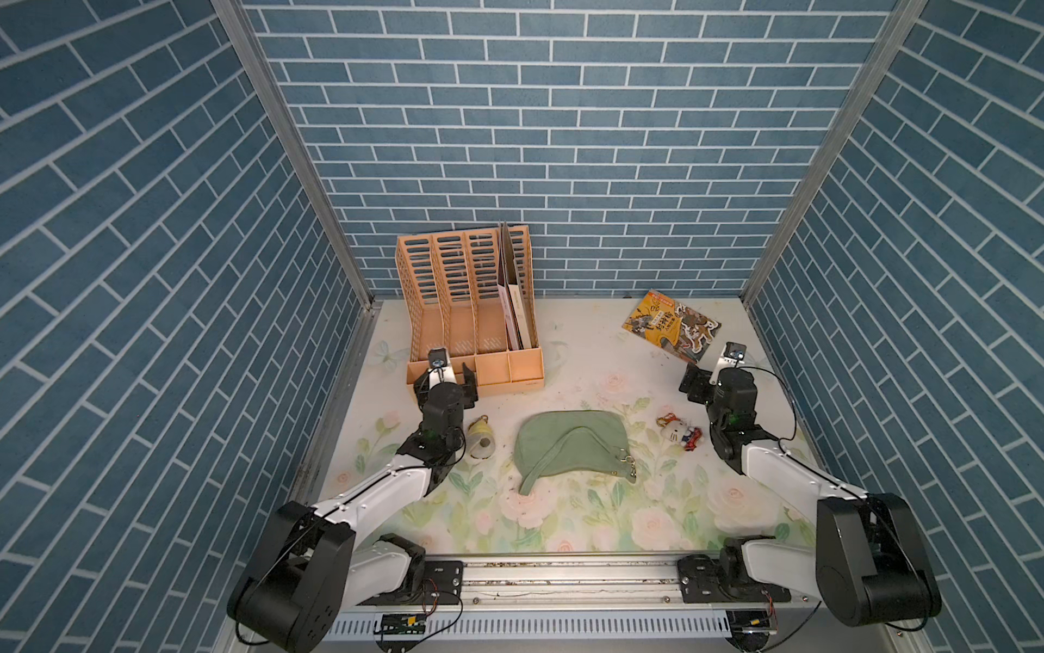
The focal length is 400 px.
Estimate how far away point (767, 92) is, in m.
0.830
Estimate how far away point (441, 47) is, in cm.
76.4
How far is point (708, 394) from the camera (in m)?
0.783
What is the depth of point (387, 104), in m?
0.840
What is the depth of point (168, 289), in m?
0.599
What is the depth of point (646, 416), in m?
0.985
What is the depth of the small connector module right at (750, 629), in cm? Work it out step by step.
True span ≈ 6.8 cm
Opposite edges: (730, 629), (770, 629)
Apparent span = 770 − 730 = 40 px
Distance = focal length × true span ÷ apparent span = 400 × 6.8 ÷ 40 = 68.0 cm
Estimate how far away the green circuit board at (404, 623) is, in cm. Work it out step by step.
True span ≈ 8.0 cm
Opposite edges: (382, 623), (426, 623)
Apparent span = 426 − 382 = 44 px
Distance = focal length × true span ÷ apparent span = 400 × 8.0 ÷ 44 = 72.7 cm
